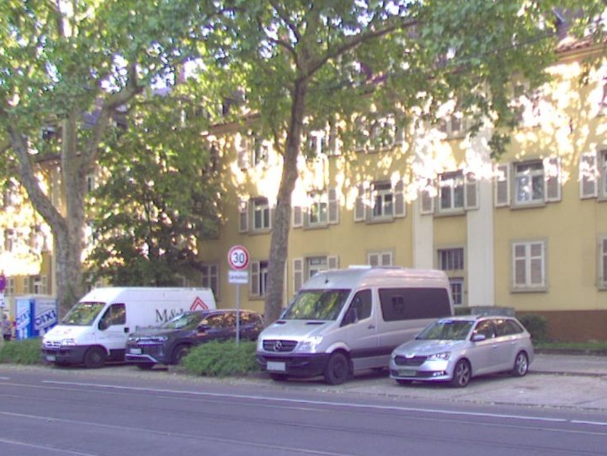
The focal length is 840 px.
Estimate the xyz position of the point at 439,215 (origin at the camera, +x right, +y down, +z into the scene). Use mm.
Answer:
(5330, -459, 32542)

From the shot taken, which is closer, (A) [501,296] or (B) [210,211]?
(A) [501,296]

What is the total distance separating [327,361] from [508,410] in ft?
17.9

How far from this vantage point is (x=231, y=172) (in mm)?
40641

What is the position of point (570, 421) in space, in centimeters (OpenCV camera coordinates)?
(371, 259, 1128)

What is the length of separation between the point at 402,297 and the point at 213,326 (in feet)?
22.2

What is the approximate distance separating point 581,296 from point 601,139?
17.1ft

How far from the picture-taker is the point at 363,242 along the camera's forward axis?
3493cm

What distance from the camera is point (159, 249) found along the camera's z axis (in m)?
44.1

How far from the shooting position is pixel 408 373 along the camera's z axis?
17145 millimetres

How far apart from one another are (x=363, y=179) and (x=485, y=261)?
691cm

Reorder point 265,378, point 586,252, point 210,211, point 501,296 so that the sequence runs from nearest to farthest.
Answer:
point 265,378
point 586,252
point 501,296
point 210,211

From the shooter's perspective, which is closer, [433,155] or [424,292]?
[424,292]

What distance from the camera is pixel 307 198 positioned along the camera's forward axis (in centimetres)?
3744

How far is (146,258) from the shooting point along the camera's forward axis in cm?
3894

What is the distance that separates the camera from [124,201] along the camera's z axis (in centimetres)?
3749

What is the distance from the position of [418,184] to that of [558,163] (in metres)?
5.87

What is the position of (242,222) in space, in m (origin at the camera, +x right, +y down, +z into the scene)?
(-2.84, -0.22, 39.87)

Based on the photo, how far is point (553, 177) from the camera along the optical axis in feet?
96.2

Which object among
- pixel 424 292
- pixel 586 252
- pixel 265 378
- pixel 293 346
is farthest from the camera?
pixel 586 252

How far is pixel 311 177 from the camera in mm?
37126

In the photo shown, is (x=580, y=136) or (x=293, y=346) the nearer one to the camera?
(x=293, y=346)

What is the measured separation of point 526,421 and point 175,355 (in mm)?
13390
